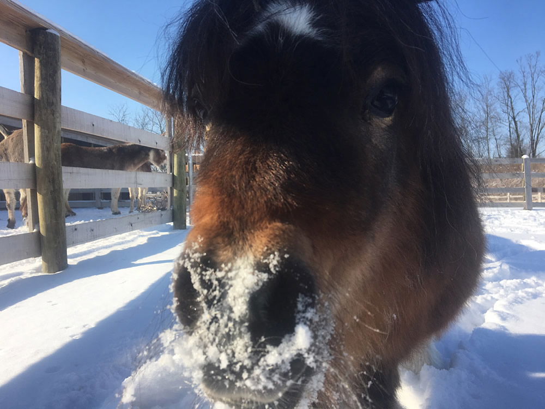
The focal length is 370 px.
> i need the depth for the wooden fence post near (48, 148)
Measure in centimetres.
191.2 cm.
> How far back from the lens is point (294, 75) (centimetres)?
92.1 cm.
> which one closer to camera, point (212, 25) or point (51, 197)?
Point (212, 25).
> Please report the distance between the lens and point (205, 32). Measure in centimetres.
104.6 cm.
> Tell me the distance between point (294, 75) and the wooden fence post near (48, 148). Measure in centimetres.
156.9 cm.
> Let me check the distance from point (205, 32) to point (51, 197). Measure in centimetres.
138.1 cm.
